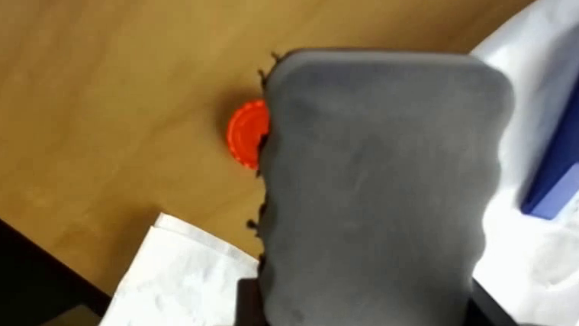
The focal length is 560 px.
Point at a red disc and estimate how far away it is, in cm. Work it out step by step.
Pixel: (247, 129)
Endpoints: (238, 161), (256, 100)
Apparent size = √((256 - 238)² + (161 - 100)²) = 64 px
True size ≈ 2.9 cm
Depth = focal length · true size / apparent size = 560 · 2.9 / 64 = 25.4 cm
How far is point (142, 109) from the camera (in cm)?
25.3
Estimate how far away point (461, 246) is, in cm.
13.9
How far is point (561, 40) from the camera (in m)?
0.238
